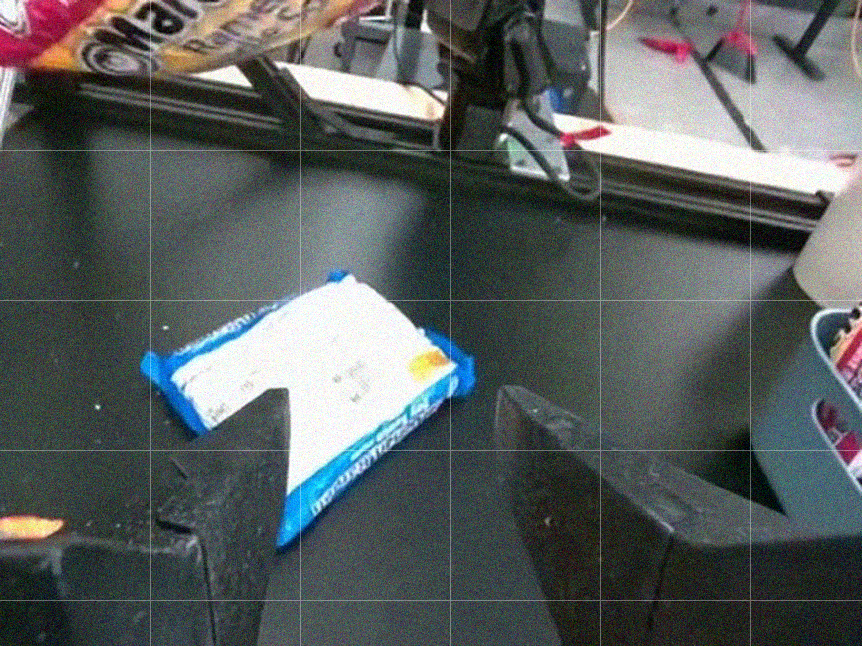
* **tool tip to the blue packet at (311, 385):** 187 mm
